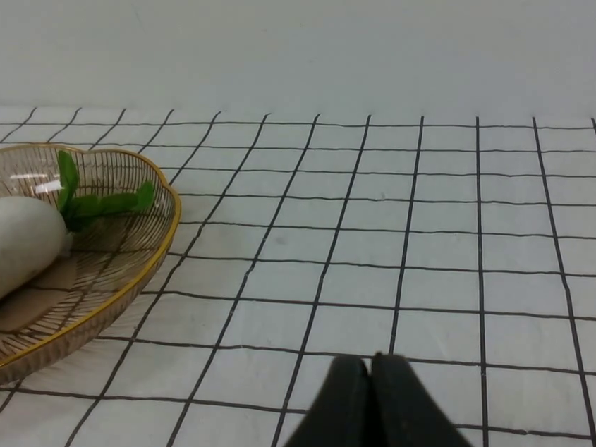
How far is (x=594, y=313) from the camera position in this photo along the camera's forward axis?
13.72 inches

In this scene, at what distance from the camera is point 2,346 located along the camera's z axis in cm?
37.9

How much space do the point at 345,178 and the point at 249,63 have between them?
0.540ft

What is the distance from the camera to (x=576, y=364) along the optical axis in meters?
0.319

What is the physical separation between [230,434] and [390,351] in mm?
94

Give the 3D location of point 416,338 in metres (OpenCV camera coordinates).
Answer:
(0.065, 0.064, 0.348)

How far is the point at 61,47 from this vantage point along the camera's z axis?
0.622m

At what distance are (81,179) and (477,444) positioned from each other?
13.07 inches

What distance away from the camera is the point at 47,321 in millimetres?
393

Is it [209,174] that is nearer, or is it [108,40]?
[209,174]

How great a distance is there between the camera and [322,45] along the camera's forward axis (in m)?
0.571

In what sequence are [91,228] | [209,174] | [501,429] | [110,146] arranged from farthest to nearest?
1. [110,146]
2. [209,174]
3. [91,228]
4. [501,429]

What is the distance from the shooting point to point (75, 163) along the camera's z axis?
0.481m

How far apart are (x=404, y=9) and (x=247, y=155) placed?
181 millimetres

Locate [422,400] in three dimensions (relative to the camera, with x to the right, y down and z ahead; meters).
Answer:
(0.019, 0.027, 0.094)

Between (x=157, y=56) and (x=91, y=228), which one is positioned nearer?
(x=91, y=228)

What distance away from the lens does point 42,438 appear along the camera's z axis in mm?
323

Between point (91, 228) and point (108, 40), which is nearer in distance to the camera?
point (91, 228)

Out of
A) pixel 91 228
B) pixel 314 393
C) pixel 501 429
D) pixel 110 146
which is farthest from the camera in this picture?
pixel 110 146

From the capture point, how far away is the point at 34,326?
0.391 metres

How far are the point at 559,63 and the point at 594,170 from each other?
0.381 ft

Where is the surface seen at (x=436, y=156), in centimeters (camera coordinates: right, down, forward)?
(11.4, -5.6, 52.1)

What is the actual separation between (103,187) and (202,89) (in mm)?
185
